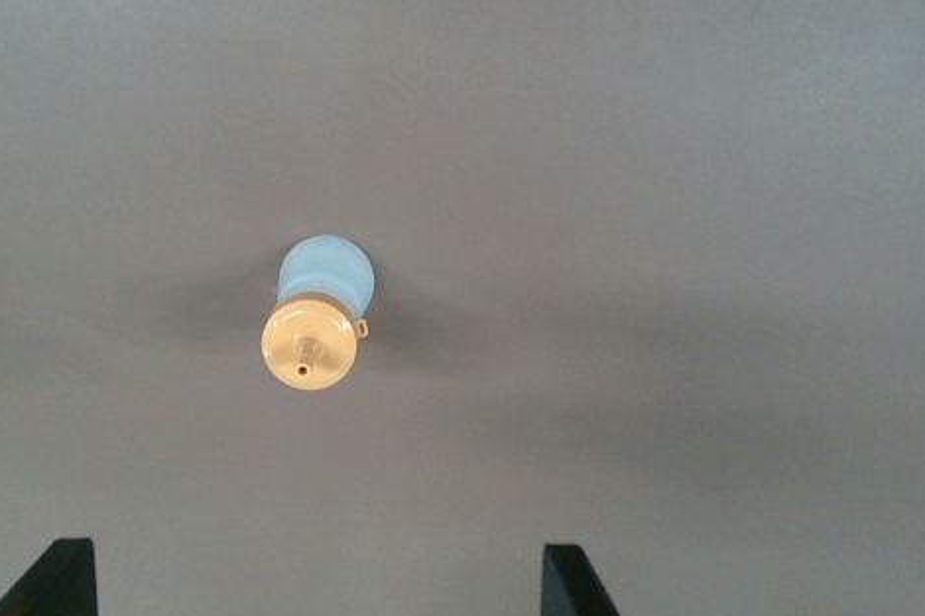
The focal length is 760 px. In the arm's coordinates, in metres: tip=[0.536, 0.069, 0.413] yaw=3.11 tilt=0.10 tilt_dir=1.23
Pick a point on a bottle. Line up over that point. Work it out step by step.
Bottle: pixel (317, 313)
Spot straight below the gripper: (371, 246)
Gap right in the image ≈ -0.025 m
Gap up in the image ≈ -0.011 m
Image right, in the arm's axes = (cos(yaw), sin(yaw)) = (cos(3.11), sin(3.11)) = (-1.000, 0.032)
Image up, in the arm's axes = (-sin(yaw), cos(yaw)) = (-0.032, -1.000)
Move = gap right · image right + gap up · image up = -0.025 · (-1.000, 0.032) + (-0.011) · (-0.032, -1.000) = (0.025, 0.010) m
New position = tip + move = (0.536, 0.069) + (0.025, 0.010) = (0.561, 0.079) m
Length of the move = √(0.025² + 0.010²) = 0.027 m
Already lined up (within 0.02 m)? 0.027 ≥ 0.02, so no
